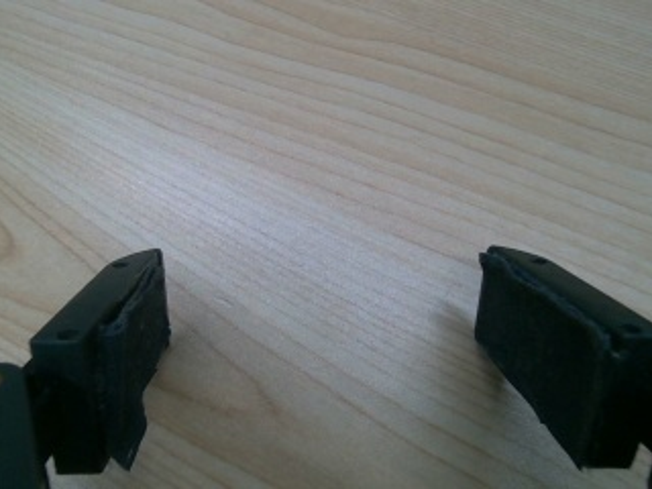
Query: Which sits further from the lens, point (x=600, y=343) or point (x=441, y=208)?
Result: point (x=441, y=208)
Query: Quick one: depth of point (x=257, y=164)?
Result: around 132mm
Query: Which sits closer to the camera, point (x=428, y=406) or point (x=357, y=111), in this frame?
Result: point (x=428, y=406)
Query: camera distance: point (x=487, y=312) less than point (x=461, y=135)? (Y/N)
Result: Y
